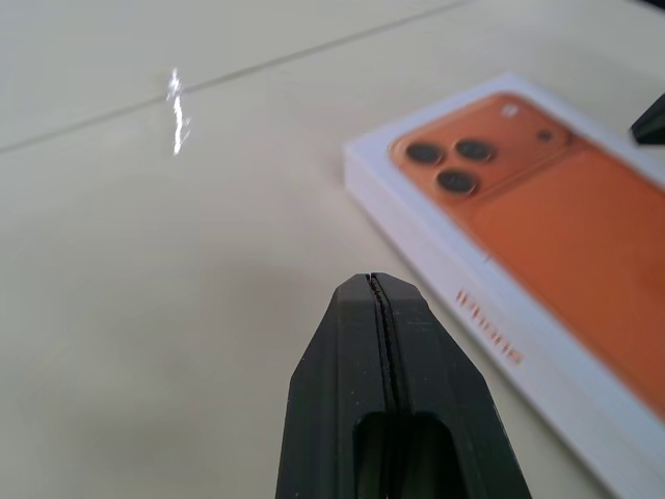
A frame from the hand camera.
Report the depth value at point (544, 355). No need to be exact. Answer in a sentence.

From the viewpoint of this photo, point (544, 355) is 12 cm away.

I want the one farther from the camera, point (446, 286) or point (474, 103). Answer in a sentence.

Comparing point (446, 286) with point (474, 103), the object at greater depth is point (474, 103).

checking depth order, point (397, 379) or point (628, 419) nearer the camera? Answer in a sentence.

Depth-wise, of point (397, 379) and point (628, 419), the nearer is point (397, 379).

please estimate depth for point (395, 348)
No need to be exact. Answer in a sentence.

In this image, the depth of point (395, 348) is roughly 7 cm.

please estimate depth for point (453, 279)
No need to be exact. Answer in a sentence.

The distance from the camera to point (453, 279) is 14 cm.

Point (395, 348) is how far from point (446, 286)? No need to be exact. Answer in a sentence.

A string stretched from point (446, 286) to point (395, 348) would measure 9 cm.

